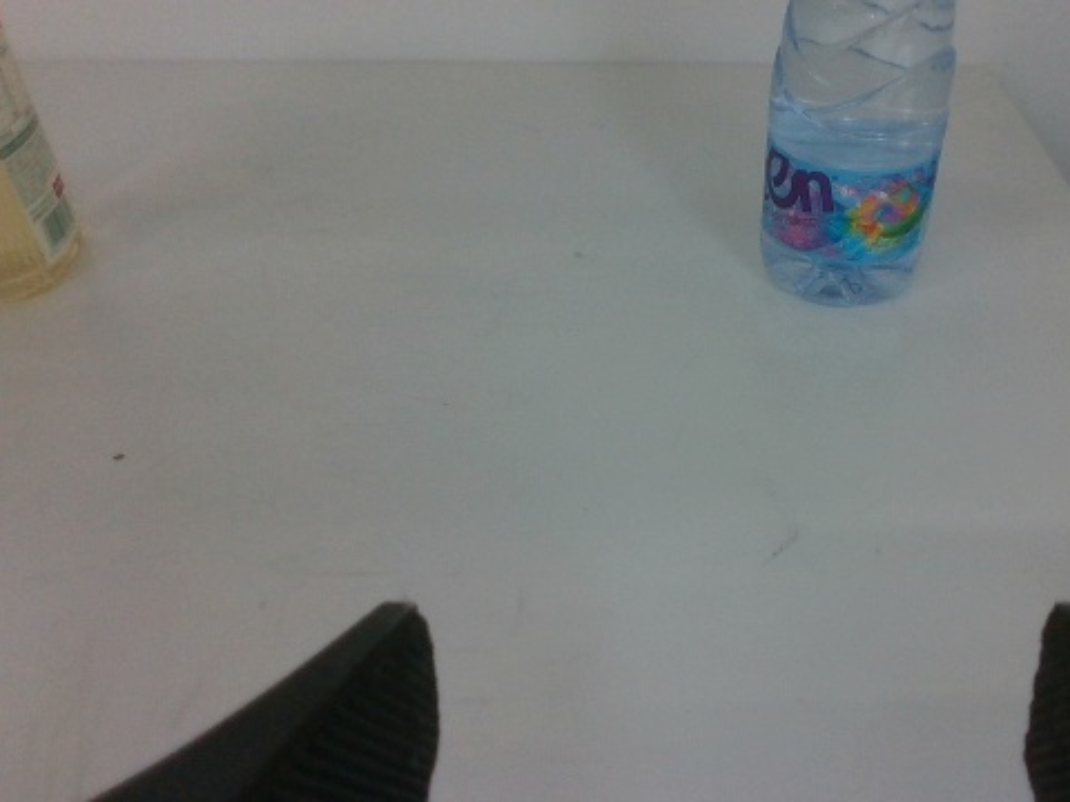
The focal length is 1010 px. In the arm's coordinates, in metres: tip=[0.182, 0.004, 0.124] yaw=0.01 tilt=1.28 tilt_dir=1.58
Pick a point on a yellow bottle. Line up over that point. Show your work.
Yellow bottle: pixel (18, 179)
Going straight down, the gripper lands: below the picture
Offset right in the picture ≈ -0.257 m
Offset up in the picture ≈ 0.275 m
Picture right, in the arm's axes = (cos(yaw), sin(yaw)) = (cos(0.01), sin(0.01)) = (1.000, 0.010)
Picture up, in the arm's axes = (-sin(yaw), cos(yaw)) = (-0.010, 1.000)
Move = offset right × picture right + offset up × picture up = -0.257 × (1.000, 0.010) + 0.275 × (-0.010, 1.000) = (-0.260, 0.272) m
New position = tip + move = (0.182, 0.004) + (-0.260, 0.272) = (-0.078, 0.276) m
Length of the move = √((-0.260)² + 0.272²) = 0.376 m
Already lined up (within 0.02 m)? 0.376 ≥ 0.02, so no
